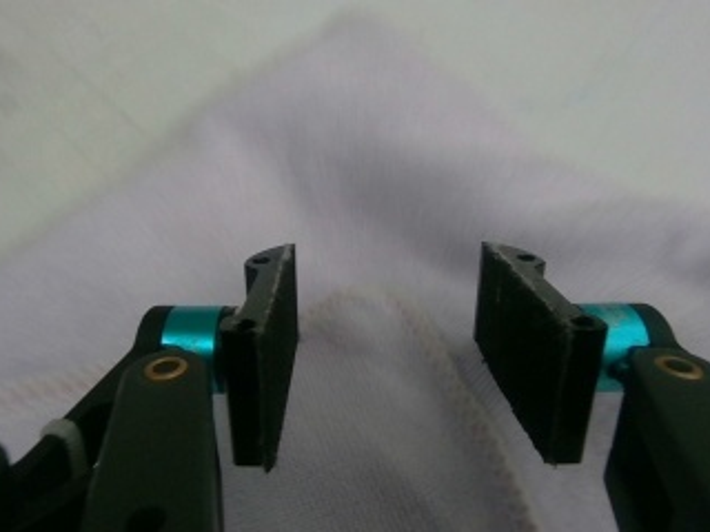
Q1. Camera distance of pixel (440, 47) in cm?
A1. 21.8

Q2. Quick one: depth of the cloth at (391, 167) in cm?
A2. 18.7

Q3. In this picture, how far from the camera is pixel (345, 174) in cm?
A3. 18.6

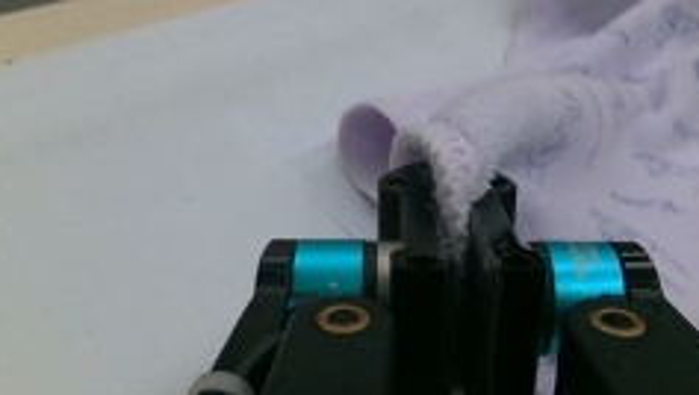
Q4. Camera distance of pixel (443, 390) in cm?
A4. 8.4

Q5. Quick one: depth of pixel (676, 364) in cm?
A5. 6.4

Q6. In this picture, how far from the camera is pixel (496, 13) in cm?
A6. 36.7

